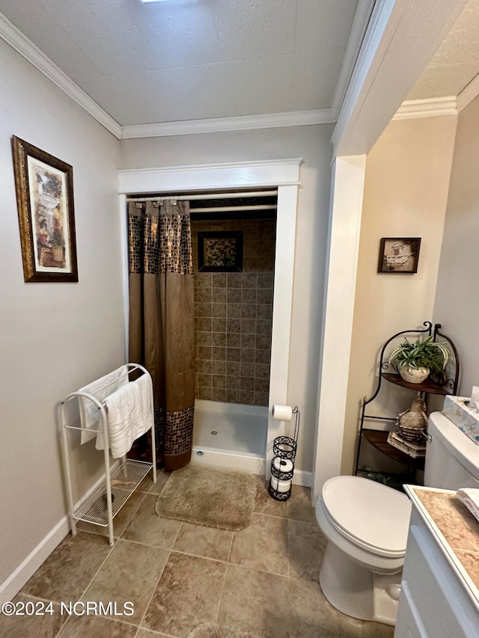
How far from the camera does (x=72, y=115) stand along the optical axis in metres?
1.38

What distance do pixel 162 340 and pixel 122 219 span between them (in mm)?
887

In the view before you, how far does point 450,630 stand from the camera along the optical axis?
51 cm

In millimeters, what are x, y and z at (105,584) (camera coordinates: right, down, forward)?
(-633, 1251, 1229)

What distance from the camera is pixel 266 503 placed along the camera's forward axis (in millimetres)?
1690

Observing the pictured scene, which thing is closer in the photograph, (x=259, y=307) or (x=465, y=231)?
(x=465, y=231)

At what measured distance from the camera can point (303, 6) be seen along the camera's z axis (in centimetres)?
94

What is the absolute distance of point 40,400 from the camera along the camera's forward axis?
1.27 m

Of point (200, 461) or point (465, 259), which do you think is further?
point (200, 461)

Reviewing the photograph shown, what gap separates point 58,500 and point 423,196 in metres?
2.67

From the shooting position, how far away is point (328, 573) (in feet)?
3.94

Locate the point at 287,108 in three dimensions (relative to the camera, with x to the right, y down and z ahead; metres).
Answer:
(0.28, -1.21, 1.50)

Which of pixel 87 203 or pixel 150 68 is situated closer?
pixel 150 68

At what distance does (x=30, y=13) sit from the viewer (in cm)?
99

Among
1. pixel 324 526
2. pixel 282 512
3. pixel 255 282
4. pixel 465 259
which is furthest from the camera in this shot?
pixel 255 282

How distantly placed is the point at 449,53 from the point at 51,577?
300cm

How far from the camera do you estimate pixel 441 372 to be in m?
1.49

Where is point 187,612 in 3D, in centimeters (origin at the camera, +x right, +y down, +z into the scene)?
(-23, 128, 113)

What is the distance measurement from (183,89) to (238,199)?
85 centimetres

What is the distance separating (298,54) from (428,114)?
0.84m

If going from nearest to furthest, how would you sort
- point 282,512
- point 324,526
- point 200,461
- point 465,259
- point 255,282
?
1. point 324,526
2. point 465,259
3. point 282,512
4. point 200,461
5. point 255,282

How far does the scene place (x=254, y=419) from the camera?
8.65 ft

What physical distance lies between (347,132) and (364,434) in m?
1.70
